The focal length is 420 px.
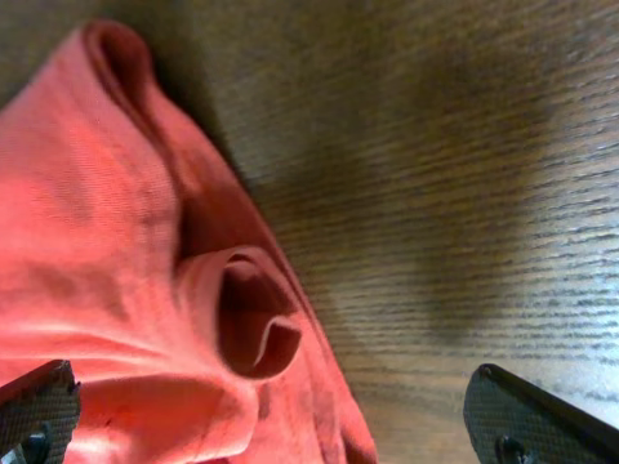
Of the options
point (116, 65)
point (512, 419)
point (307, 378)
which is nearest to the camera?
point (512, 419)

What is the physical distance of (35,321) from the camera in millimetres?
139

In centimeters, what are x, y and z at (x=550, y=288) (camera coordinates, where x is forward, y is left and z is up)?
(9.8, -5.3, -1.2)

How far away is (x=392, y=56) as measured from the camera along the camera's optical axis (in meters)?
0.088

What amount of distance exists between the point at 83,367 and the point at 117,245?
0.058 metres

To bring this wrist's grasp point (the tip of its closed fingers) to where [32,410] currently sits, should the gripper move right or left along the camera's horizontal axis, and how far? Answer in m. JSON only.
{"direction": "left", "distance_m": 0.043}

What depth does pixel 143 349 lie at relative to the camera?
0.131 metres

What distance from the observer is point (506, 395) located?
0.084m

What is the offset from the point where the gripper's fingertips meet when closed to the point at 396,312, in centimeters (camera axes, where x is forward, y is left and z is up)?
(1.8, -3.1, 1.3)

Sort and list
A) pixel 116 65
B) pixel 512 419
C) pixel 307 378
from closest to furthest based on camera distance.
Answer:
pixel 512 419, pixel 116 65, pixel 307 378

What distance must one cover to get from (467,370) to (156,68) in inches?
4.46

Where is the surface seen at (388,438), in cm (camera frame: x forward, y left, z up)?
(13.1, -2.4, -6.4)

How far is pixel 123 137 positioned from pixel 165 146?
0.036 ft

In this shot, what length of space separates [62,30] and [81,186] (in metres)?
0.044

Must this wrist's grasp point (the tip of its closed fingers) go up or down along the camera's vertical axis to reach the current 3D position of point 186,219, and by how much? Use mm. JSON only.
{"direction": "up", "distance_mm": 38}

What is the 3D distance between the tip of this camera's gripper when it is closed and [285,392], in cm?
4.1

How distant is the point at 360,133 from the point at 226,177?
37 millimetres

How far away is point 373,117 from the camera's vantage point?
0.095m

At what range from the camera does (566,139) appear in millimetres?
85

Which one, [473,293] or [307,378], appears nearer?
[473,293]

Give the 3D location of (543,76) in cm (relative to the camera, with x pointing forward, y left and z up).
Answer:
(8.2, -4.4, 2.9)

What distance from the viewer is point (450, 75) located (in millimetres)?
87

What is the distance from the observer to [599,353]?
100mm

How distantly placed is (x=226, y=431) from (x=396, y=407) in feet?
0.179

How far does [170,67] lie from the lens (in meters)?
0.105

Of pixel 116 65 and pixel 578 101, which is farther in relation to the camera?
pixel 116 65
